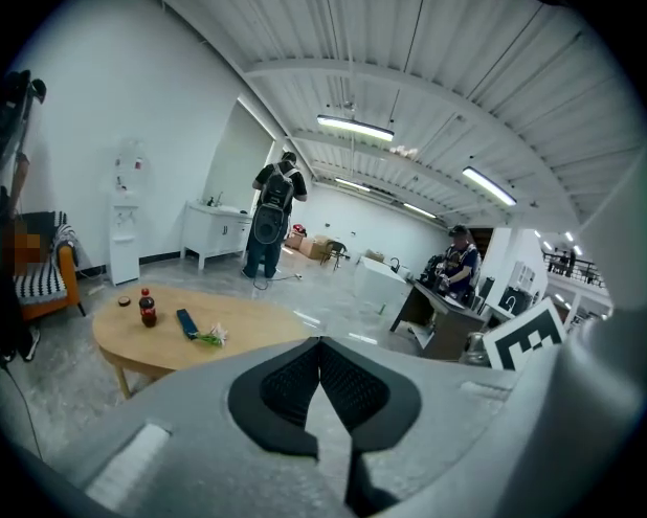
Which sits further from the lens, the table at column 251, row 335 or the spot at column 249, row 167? the spot at column 249, row 167
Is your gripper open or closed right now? It looks closed, with the tips together.
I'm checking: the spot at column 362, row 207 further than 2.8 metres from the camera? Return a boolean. true
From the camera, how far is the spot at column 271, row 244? 2.09 metres
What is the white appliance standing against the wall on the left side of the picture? It looks like a water dispenser.
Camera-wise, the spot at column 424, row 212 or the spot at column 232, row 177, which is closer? the spot at column 232, row 177
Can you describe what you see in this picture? I see a large white room with a metal ceiling, a wooden table holding a bottle of dark drink and a few other items, people standing with equipment, and my black gripper in front.
